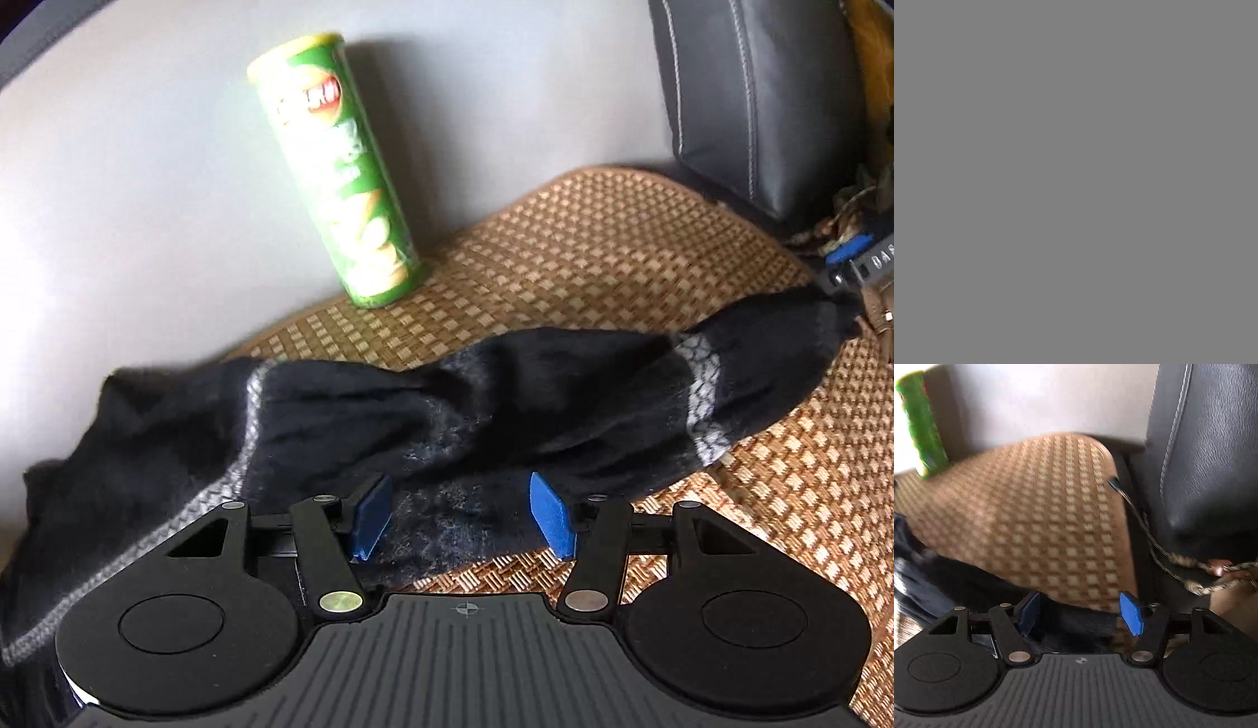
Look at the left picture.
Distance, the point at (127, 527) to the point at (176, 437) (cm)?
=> 8.3
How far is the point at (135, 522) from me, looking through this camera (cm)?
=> 21.7
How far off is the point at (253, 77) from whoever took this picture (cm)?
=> 18.6
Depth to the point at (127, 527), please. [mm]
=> 215
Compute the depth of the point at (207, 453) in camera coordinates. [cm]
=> 23.8
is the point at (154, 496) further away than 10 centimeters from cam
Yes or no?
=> Yes
